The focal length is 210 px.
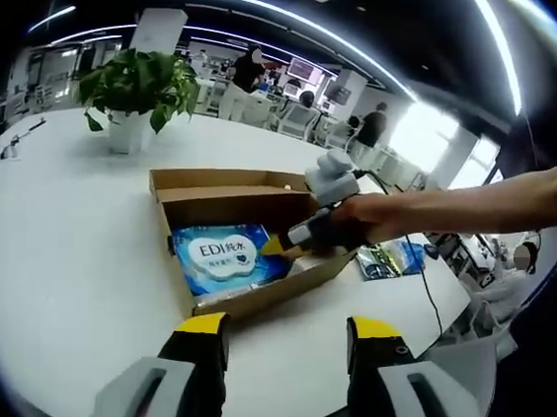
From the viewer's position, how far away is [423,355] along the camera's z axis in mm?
263

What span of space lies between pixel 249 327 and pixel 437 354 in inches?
16.49

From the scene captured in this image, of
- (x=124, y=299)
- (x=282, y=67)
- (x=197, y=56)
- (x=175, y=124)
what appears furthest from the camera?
(x=282, y=67)

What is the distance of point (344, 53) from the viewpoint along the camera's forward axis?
386.5cm

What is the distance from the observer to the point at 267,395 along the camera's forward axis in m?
0.17

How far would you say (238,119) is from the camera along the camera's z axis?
268.4 cm

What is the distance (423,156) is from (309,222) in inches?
199.12

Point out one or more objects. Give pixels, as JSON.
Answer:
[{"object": "white round table", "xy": [52, 260]}]

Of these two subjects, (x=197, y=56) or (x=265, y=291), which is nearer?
(x=265, y=291)

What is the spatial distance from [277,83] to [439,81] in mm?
4242

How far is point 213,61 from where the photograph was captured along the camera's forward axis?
4694 mm

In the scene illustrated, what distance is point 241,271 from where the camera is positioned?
0.915ft

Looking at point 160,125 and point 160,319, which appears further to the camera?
point 160,125

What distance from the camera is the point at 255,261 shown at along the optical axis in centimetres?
30.9

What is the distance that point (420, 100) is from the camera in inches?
149.95

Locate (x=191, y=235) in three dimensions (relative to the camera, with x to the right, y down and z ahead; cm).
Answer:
(-12.8, 3.7, 28.3)

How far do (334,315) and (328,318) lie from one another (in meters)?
0.01

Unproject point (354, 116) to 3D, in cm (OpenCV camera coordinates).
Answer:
(112.2, -141.1, 279.1)
